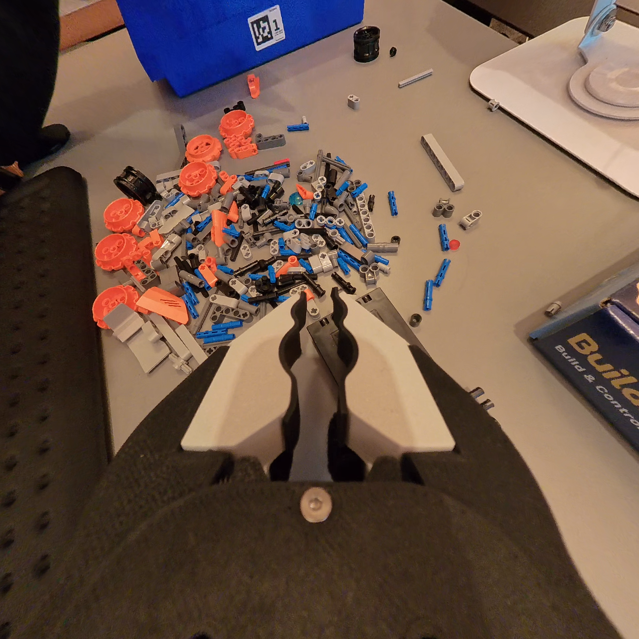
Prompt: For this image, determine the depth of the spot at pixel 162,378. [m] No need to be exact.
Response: The camera is separated from the spot at pixel 162,378 by 0.20 m.

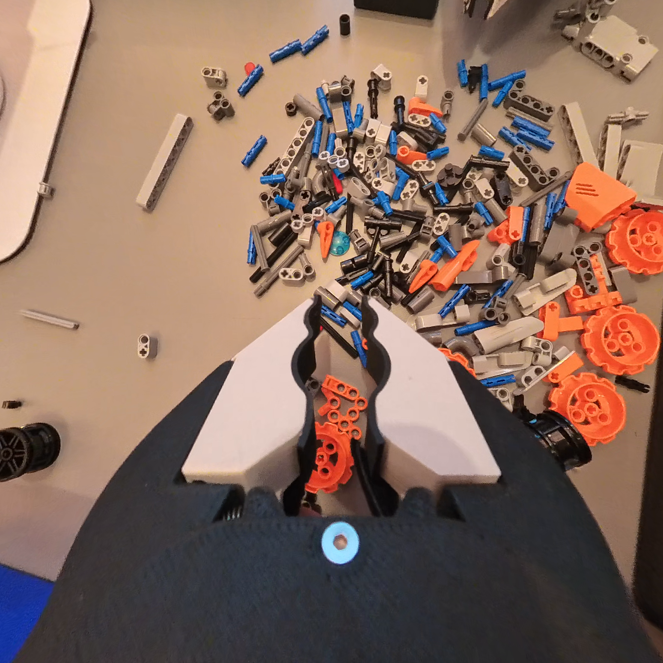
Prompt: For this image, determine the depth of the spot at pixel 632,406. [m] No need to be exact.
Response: The camera is separated from the spot at pixel 632,406 by 0.17 m.

